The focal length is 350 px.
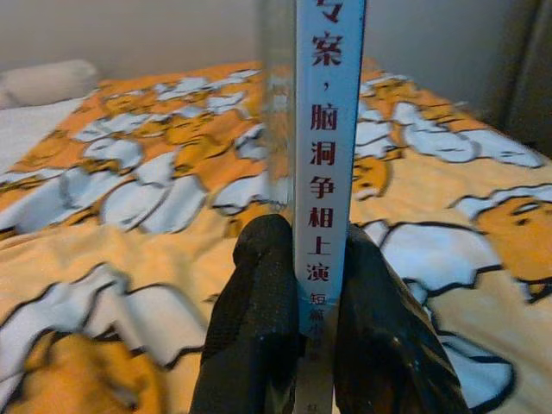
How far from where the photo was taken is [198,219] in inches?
17.50

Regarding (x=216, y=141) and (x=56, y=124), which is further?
(x=56, y=124)

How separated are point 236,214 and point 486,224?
288 millimetres

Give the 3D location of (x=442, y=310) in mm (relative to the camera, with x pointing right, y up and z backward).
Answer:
(136, -85, -287)

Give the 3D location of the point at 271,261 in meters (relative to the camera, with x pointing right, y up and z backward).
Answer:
(-0.001, -0.011, -0.071)

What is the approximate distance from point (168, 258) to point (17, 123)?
0.870 metres

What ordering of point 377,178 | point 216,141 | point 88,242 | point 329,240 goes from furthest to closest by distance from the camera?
point 216,141 → point 377,178 → point 88,242 → point 329,240

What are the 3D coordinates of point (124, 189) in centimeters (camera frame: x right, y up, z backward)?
(-23.6, 2.9, -53.7)

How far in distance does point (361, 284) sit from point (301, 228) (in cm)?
1.5

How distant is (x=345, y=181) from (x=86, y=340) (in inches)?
9.48

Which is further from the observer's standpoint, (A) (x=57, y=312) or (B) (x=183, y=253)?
(B) (x=183, y=253)

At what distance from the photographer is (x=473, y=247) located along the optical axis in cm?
32.4

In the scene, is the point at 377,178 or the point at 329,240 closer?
the point at 329,240

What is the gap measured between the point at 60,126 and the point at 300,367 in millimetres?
975

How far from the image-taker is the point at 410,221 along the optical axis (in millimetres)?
391

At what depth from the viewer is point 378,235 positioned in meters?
0.367

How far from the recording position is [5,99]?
108.1 centimetres

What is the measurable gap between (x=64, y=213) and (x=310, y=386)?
52.6 centimetres

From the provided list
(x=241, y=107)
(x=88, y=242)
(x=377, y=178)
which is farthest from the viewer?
(x=241, y=107)

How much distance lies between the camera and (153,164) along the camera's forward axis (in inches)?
23.67

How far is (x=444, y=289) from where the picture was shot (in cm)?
30.0

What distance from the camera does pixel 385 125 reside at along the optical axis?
2.102 feet

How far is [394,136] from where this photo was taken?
59.6 cm
